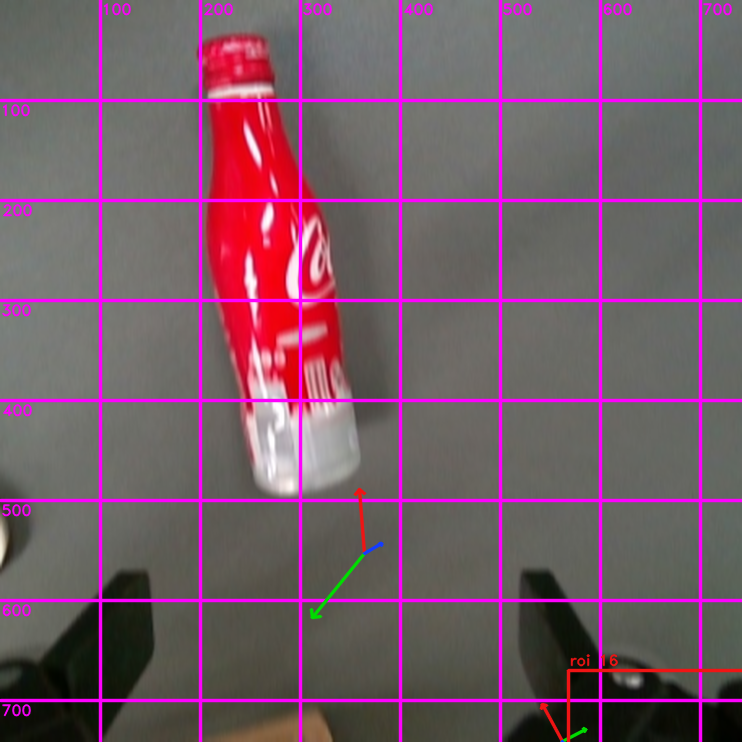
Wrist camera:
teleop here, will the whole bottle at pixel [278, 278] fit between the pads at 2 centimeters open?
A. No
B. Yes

A

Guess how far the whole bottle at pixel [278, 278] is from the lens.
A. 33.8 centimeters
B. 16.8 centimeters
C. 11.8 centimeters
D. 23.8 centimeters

D

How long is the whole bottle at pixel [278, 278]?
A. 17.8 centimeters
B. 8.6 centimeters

A

